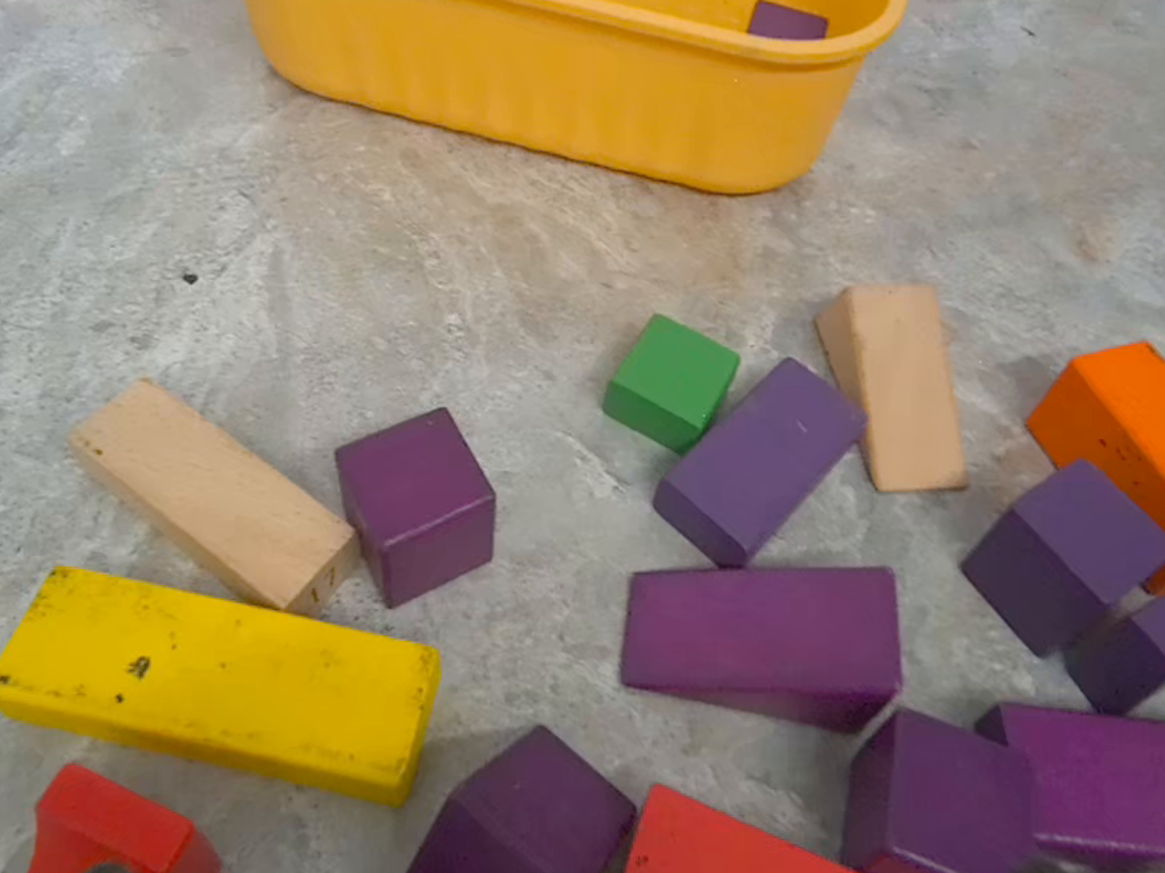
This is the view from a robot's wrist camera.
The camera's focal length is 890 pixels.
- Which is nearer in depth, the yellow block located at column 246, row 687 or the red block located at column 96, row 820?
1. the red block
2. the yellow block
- 1.
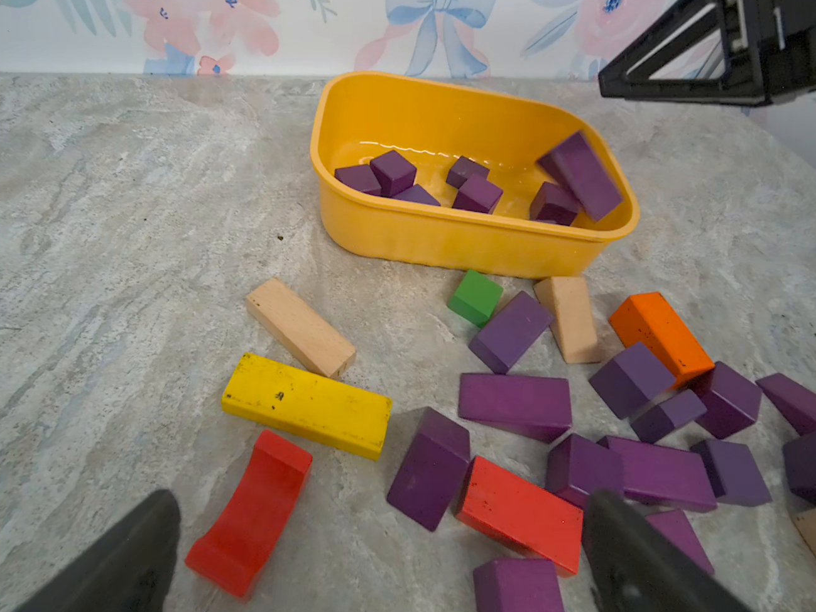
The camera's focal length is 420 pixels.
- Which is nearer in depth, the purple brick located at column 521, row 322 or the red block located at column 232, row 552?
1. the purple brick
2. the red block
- 2.
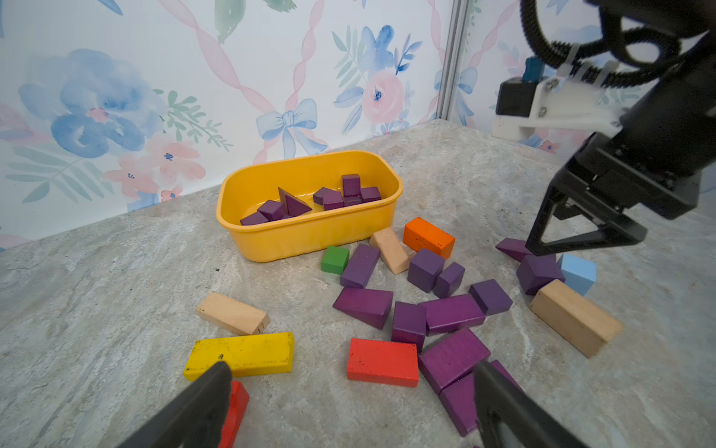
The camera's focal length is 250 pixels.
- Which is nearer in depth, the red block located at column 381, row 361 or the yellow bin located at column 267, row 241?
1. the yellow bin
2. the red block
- 2.
